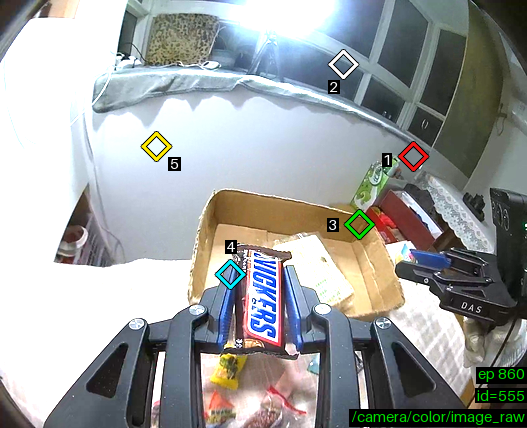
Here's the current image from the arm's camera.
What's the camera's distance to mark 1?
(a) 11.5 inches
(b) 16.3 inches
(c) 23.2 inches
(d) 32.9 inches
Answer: d
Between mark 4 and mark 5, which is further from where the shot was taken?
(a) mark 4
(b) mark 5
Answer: b
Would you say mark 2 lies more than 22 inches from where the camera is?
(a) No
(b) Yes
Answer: b
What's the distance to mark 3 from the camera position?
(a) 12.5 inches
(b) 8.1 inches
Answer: a
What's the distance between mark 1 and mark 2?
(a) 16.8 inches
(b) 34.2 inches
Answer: b
